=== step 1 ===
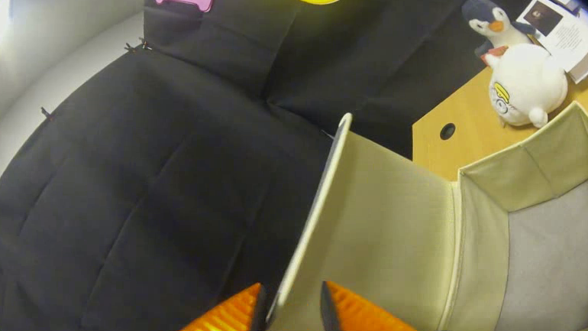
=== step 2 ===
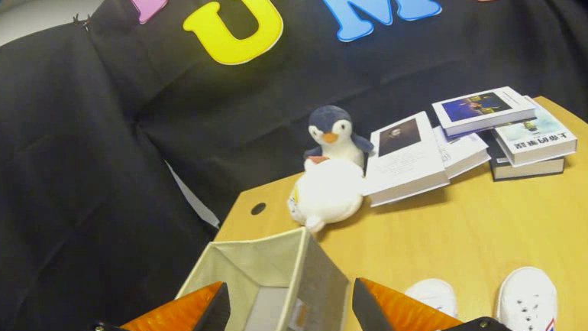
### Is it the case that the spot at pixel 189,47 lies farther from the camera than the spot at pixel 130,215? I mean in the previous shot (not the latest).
Yes

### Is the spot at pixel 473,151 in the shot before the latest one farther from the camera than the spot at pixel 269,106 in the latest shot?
No

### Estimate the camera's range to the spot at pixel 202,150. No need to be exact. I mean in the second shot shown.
985 mm

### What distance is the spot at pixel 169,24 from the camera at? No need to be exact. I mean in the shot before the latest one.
822 mm

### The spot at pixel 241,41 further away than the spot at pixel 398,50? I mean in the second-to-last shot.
Yes

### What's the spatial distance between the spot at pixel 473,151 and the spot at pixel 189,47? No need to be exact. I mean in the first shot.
1112 mm

